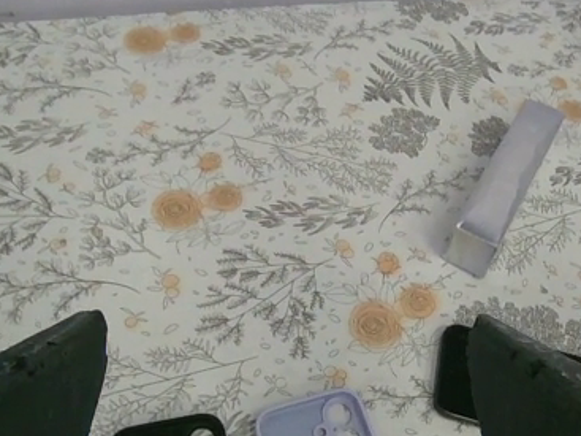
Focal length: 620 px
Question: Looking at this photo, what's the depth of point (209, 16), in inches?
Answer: 25.1 inches

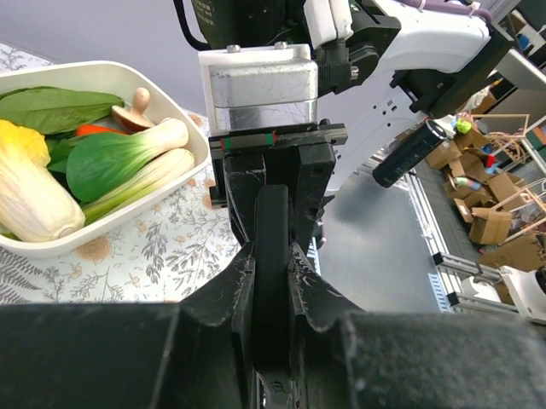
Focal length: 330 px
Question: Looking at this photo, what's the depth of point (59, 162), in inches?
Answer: 18.0 inches

